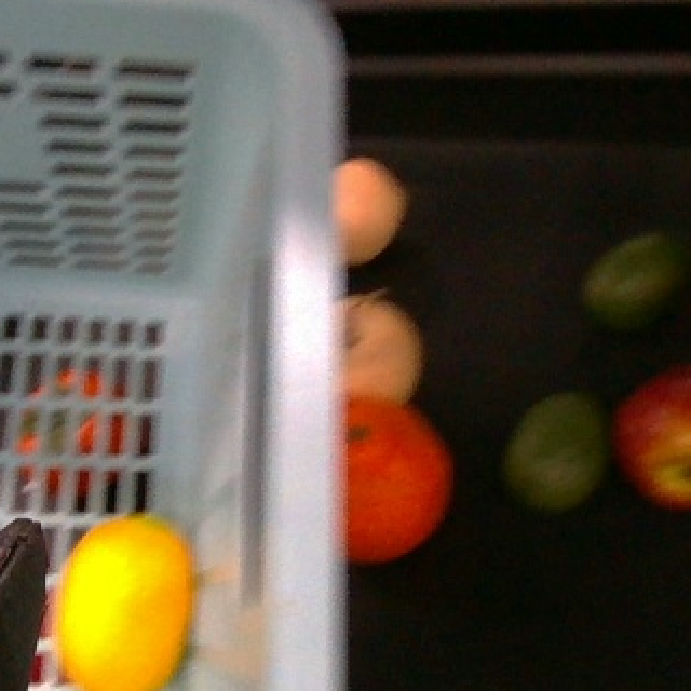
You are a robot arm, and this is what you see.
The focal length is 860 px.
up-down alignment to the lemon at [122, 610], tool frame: 172 mm down
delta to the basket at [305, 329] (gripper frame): 11 mm left / 31 mm down / 115 mm forward
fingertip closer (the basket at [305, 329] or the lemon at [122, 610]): the basket
